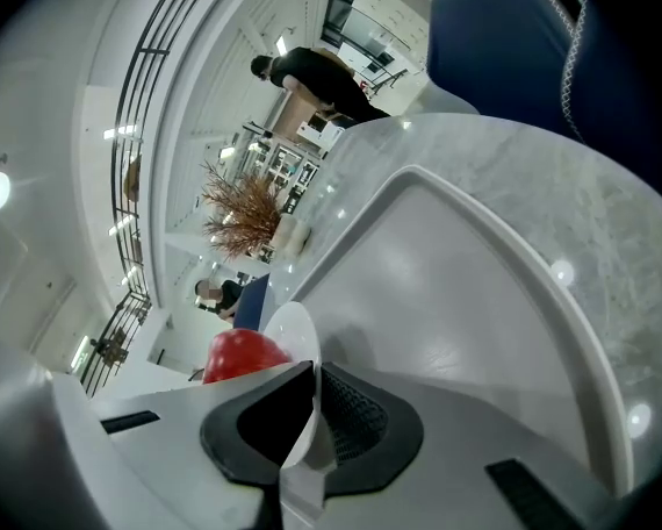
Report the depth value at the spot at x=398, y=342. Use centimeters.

about 11 cm

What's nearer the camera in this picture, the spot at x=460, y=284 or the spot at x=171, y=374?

the spot at x=460, y=284

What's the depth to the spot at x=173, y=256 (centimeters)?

about 296 cm

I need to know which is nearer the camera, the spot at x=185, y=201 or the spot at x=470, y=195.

the spot at x=470, y=195

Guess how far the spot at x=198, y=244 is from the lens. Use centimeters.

about 249 cm

